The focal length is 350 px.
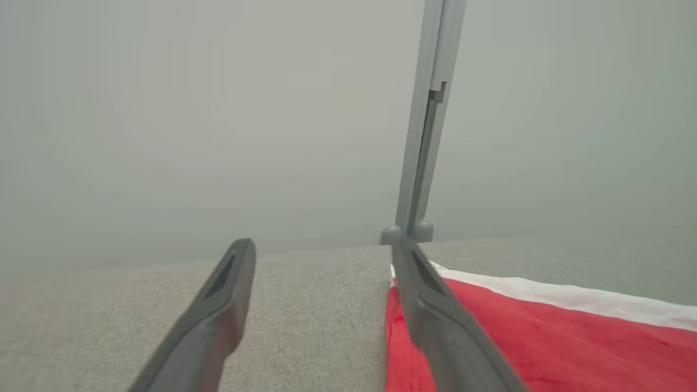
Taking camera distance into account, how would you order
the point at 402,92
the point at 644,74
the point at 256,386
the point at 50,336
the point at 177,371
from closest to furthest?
the point at 177,371, the point at 256,386, the point at 50,336, the point at 402,92, the point at 644,74

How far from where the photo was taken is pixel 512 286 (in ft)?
0.90

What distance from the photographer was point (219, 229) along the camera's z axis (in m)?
0.59

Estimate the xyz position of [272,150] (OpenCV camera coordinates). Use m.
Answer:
(-0.124, -0.074, 0.568)

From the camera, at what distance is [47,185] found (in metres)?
0.50

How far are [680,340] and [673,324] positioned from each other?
0.063 ft

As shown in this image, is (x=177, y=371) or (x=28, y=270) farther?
(x=28, y=270)

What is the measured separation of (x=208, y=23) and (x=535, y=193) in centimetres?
68.2

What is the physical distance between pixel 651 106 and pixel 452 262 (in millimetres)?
695

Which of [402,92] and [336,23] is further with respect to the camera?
[402,92]

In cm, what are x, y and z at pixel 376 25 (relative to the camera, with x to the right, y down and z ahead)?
(4.2, -25.7, 54.6)

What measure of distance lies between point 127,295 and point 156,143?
32.0 cm

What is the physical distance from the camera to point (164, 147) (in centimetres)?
52.4

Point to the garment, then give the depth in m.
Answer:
(586,370), 0.185 m

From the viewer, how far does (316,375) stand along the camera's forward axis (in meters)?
0.20

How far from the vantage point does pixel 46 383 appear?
0.598 feet

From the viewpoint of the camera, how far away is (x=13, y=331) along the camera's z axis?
22.0 cm

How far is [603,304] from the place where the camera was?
0.24 m
